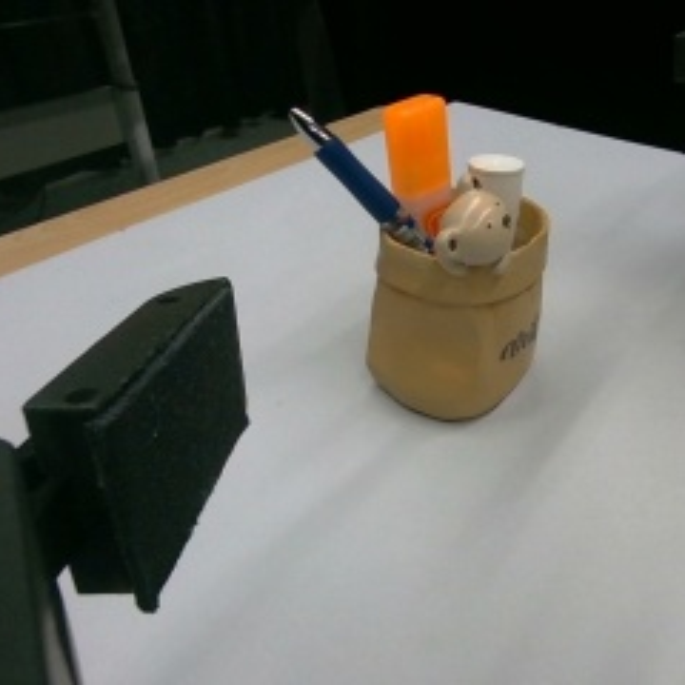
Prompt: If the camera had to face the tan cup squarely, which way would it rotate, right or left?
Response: Right

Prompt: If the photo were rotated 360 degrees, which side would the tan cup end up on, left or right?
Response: Right

